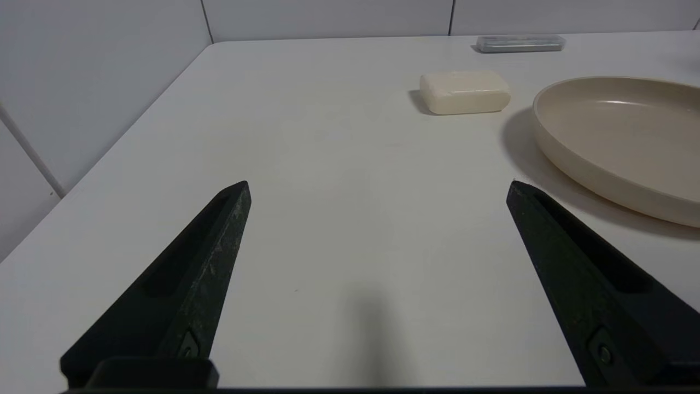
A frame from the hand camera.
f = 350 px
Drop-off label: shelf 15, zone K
Q: Estimate the real-world distance between the plate seen at column 573, row 158 and the surface at column 500, row 72. I need it in inches.
A: The distance from the plate seen at column 573, row 158 to the surface at column 500, row 72 is 10.0 inches.
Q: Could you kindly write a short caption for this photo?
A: A gripper's view of a white surface with a few objects towards the back and right.
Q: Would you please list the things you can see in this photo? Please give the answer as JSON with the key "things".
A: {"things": ["two gripper fingers", "rounded cream block", "shallow beige round dish", "narrow grey object at the back", "white surface", "pale panels behind the surface"]}
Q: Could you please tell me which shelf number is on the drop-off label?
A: The drop-off label says shelf 15.
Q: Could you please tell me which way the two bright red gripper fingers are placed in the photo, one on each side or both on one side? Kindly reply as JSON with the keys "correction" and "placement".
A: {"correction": "The gripper fingers are black, not bright red.", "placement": "one on each side"}
